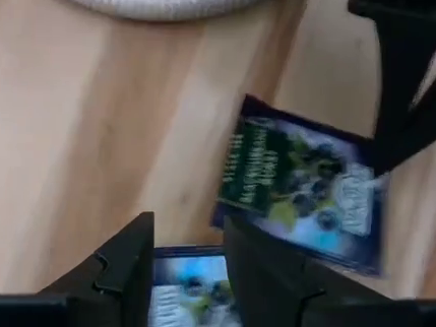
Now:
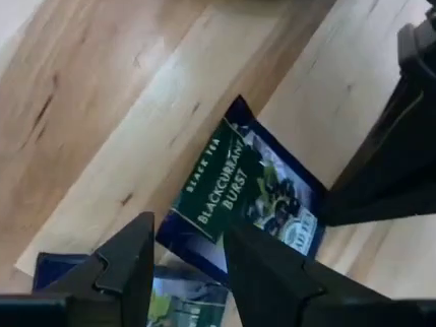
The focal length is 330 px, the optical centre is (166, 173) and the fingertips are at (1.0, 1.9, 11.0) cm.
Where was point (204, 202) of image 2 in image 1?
[242, 186]
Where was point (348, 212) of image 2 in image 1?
[395, 151]
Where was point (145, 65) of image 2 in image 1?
[169, 93]
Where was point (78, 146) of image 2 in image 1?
[136, 169]
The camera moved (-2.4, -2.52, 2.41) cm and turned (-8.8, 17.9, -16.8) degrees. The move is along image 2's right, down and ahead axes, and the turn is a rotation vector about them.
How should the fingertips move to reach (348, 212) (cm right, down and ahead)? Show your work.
In image 1: (395, 151)
Lens distortion: small
With the camera's turn undone = (395, 151) rotated by (8.8, -17.9, 16.8) degrees = (272, 151)
Shift in x = 272 - 348 = -76 px
Pixels from centre = 272 - 166 = 106 px
Depth = (focal length * move right - pixels from centre * move ahead) / shift = (330 * (-2.4) - 106 * 2.41) / (-76) = (-792 - 255.46) / (-76) = -1047.46 / (-76) = 13.8 cm
Right of the camera = (x - centre x) * depth / focal length = (348 - 166) * 13.8 / 330 = 7.6 cm
Down from the camera = (y - centre y) * depth / focal length = (212 - 173) * 13.8 / 330 = 1.6 cm
From the fingertips = (right, down, depth) - fingertips = (7.6, 1.6, 13.8) - (1.0, 1.9, 11.0) = (6.6, -0.3, 2.8) cm
Would closing now pinch that exact spot? no
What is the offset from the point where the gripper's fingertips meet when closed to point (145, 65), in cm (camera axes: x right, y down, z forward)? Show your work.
In image 1: (169, 93)
Lens distortion: small
With the camera's turn undone = (169, 93) rotated by (8.8, -17.9, 16.8) degrees = (95, 22)
Shift in x = 95 - 145 = -50 px
Pixels from centre = 95 - 166 = -71 px
Depth = (focal length * move right - pixels from centre * move ahead) / shift = (330 * (-2.4) - (-71) * 2.41) / (-50) = (-792 - (-171.11)) / (-50) = -620.89 / (-50) = 12.4 cm
Right of the camera = (x - centre x) * depth / focal length = (145 - 166) * 12.4 / 330 = -0.8 cm
Down from the camera = (y - centre y) * depth / focal length = (65 - 173) * 12.4 / 330 = -4.1 cm
From the fingertips = (right, down, depth) - fingertips = (-0.8, -4.1, 12.4) - (1.0, 1.9, 11.0) = (-1.8, -6.0, 1.4) cm
Would closing now pinch that exact spot? no
